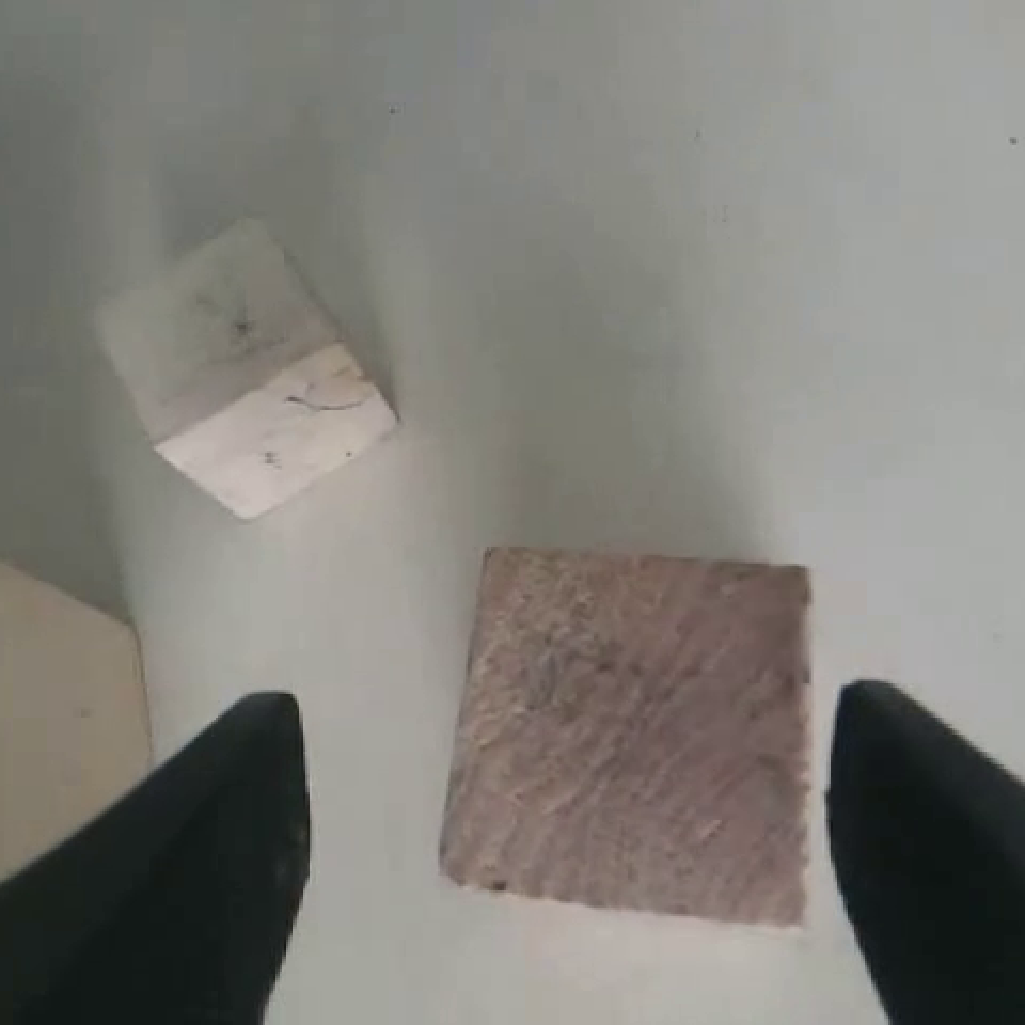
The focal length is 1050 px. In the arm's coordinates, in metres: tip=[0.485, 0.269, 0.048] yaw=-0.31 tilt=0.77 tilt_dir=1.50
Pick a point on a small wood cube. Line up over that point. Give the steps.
Small wood cube: at (253, 396)
Where the gripper would land: (607, 792)
Gap right in the image ≈ -0.072 m
Gap up in the image ≈ 0.076 m
Image right, in the arm's axes = (cos(yaw), sin(yaw)) = (cos(-0.31), sin(-0.31)) = (0.952, -0.305)
Image up, in the arm's axes = (-sin(yaw), cos(yaw)) = (0.305, 0.952)
Move = gap right · image right + gap up · image up = -0.072 · (0.952, -0.305) + 0.076 · (0.305, 0.952) = (-0.045, 0.094) m
Goal = tip + move = (0.485, 0.269) + (-0.045, 0.094) = (0.440, 0.363) m
Length of the move = √((-0.045)² + 0.094²) = 0.104 m
Lined up already (within 0.02 m)? 0.104 ≥ 0.02, so no
